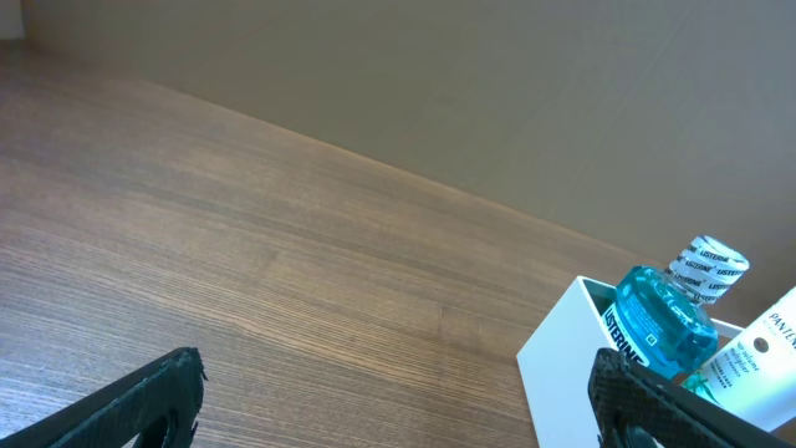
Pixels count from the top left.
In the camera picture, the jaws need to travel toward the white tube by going down.
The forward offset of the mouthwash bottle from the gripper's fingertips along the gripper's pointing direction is 13.8 cm.
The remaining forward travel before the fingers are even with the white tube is 11.9 cm.
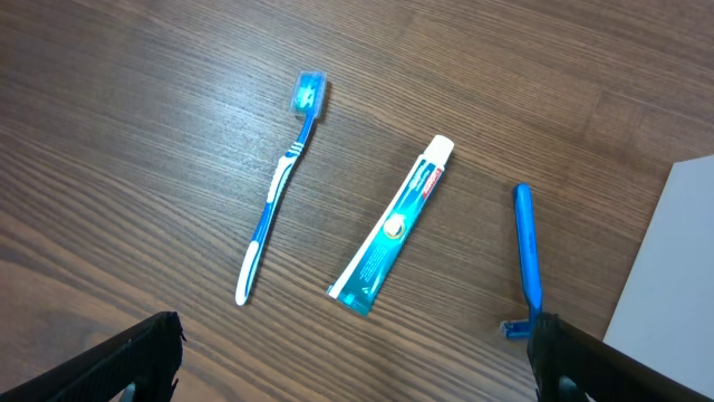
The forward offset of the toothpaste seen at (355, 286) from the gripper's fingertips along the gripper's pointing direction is 14.3 cm.
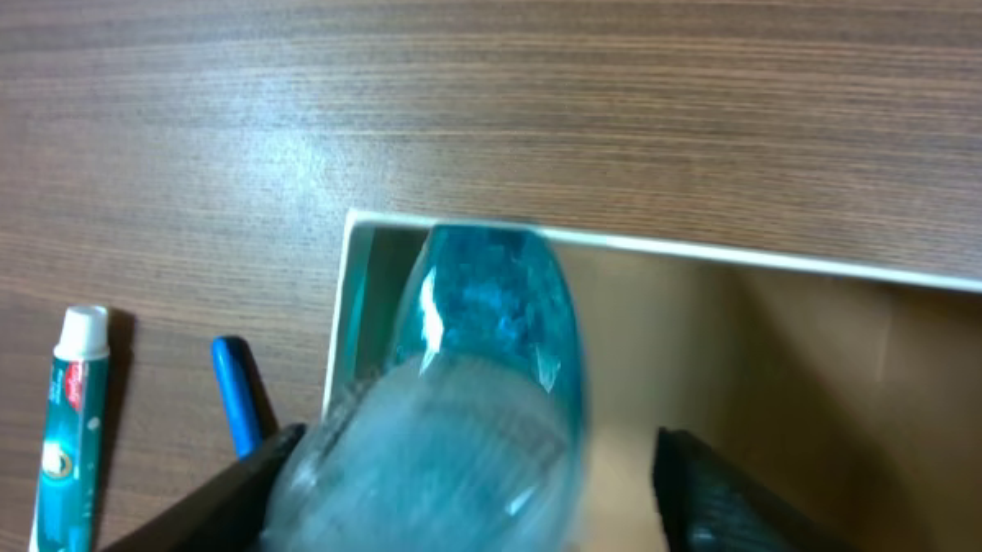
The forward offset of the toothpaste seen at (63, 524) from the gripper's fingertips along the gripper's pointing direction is 11.0 cm.
